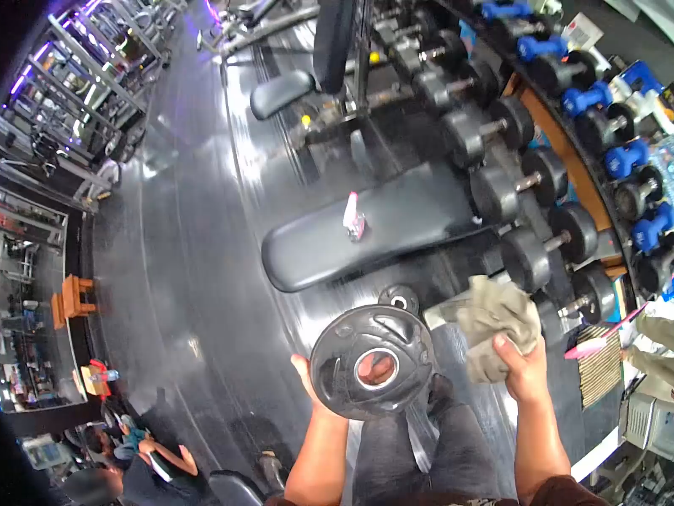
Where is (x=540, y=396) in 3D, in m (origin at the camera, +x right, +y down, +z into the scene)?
(0.248, 0.183, 0.213)

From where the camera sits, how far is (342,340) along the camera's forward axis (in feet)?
1.076

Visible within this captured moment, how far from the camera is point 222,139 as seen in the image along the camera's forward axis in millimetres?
1724

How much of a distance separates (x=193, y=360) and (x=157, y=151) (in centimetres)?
184.2

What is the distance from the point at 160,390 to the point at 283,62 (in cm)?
286.8

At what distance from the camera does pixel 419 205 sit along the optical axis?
33.18 inches

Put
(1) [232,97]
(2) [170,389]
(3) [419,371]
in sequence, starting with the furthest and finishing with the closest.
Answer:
1. (1) [232,97]
2. (2) [170,389]
3. (3) [419,371]

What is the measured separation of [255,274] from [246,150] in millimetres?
876

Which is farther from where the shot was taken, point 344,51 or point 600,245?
point 344,51

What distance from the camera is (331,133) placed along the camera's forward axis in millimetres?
1509

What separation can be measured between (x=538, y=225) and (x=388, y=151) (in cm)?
96.6

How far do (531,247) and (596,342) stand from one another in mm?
1307

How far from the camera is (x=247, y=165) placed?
1596 mm

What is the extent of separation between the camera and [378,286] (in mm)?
1236

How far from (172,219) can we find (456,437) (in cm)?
206.1

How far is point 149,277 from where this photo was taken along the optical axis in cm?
165.2

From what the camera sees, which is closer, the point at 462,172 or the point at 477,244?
the point at 462,172

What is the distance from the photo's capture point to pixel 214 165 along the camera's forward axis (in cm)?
162.0

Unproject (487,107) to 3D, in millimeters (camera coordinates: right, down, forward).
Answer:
(540, -551, 739)

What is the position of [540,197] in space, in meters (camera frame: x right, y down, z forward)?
(0.678, -0.192, 0.668)

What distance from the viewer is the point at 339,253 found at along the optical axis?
97.1 centimetres

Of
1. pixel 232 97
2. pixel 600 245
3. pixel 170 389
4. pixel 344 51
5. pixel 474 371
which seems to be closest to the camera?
pixel 474 371

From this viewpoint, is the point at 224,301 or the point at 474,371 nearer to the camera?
the point at 474,371
